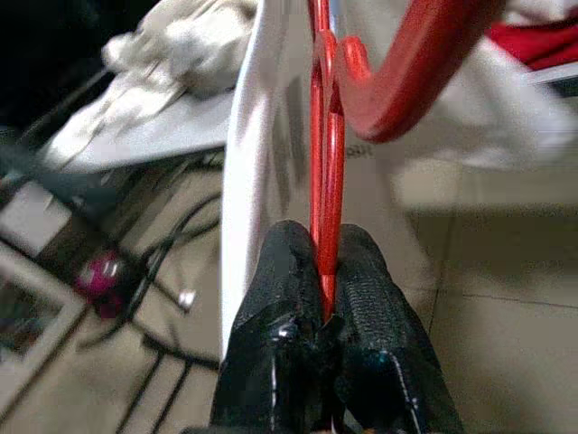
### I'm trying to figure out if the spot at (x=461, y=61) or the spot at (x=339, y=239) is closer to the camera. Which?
the spot at (x=461, y=61)

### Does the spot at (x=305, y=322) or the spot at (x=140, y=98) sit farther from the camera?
the spot at (x=140, y=98)

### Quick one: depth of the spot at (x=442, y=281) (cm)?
about 97.8 cm

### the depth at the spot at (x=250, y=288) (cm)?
about 6.8 cm

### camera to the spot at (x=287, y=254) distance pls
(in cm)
about 7.1 cm

